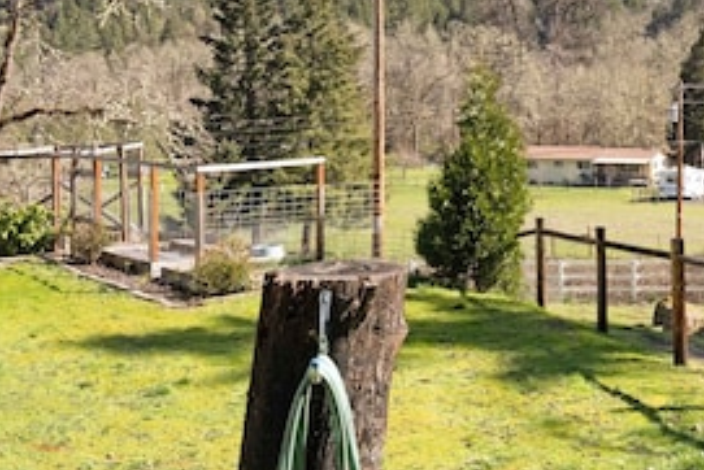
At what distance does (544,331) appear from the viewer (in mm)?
12194

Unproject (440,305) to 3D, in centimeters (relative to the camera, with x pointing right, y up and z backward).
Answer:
(113, -87, -1391)

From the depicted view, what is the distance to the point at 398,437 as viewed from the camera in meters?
8.13

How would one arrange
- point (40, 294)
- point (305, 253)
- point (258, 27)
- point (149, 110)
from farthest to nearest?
point (258, 27) > point (149, 110) > point (305, 253) > point (40, 294)

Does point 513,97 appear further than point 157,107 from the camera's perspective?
Yes

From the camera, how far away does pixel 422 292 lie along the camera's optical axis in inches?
579

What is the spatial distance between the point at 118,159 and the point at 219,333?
18.7ft

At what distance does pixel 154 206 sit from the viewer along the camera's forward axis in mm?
15072

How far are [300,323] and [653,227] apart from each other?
38766mm

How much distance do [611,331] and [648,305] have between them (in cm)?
1007

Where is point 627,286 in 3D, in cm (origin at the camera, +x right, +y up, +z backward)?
(597, -109, -2360)

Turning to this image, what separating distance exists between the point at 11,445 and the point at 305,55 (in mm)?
36862

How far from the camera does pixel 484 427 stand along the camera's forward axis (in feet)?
27.6

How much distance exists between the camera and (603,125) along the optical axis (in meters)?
63.8

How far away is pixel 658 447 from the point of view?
745cm

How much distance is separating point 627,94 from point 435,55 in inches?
469

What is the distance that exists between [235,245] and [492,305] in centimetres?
355

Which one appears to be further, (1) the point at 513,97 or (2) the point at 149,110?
(1) the point at 513,97

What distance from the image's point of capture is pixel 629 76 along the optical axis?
63664mm

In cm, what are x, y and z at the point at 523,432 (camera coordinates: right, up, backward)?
(127, -144, -818)

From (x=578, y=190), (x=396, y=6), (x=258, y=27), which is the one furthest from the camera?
(x=396, y=6)

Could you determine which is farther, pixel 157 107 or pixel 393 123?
pixel 393 123

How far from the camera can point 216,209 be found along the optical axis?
16017 millimetres
